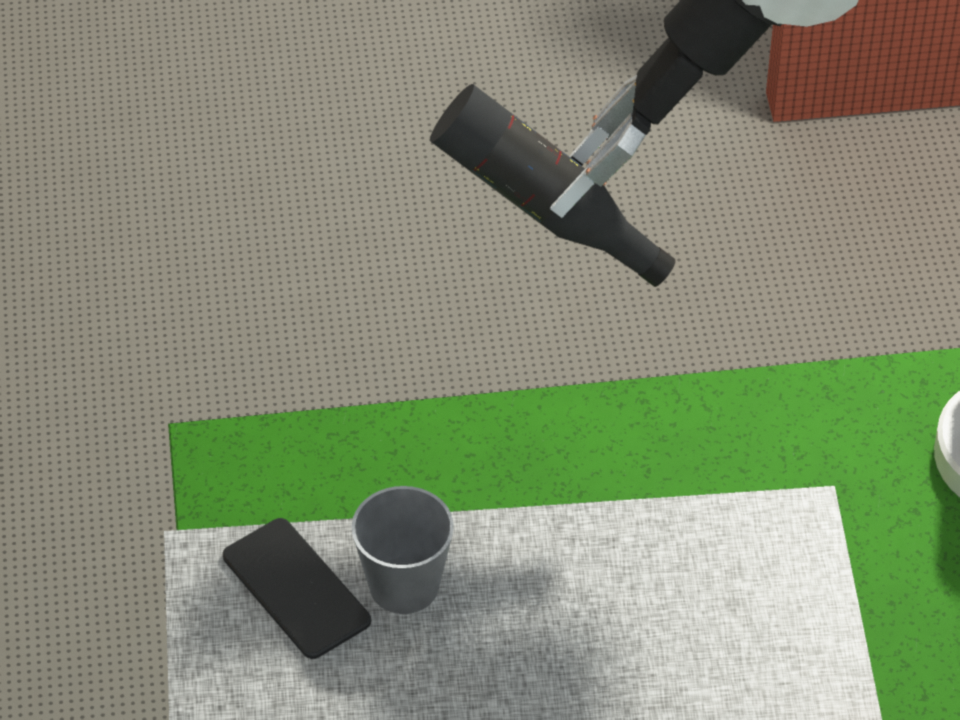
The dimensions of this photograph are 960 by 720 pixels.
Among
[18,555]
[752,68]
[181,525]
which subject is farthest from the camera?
[752,68]

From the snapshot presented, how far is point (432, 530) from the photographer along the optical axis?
2670mm

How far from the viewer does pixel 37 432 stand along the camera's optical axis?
12.151ft

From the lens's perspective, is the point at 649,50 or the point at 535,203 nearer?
the point at 535,203

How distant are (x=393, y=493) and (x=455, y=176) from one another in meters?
1.368

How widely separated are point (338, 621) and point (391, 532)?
0.092 m

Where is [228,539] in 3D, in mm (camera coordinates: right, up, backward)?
(-222, -159, -2723)

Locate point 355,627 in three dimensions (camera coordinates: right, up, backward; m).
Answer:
(-0.107, -0.230, -2.653)

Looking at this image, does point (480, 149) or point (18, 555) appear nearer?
point (480, 149)

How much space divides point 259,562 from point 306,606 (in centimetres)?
6.3

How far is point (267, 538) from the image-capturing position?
271.4cm

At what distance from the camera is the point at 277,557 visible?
270.1cm

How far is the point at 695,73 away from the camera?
8.189 ft

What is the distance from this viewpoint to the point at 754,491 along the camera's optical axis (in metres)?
2.760

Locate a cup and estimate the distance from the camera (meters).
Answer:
(403, 546), 2.698 meters

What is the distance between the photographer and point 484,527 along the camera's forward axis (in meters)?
2.733

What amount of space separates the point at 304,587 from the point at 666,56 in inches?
22.14

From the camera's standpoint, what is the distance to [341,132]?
4026 millimetres
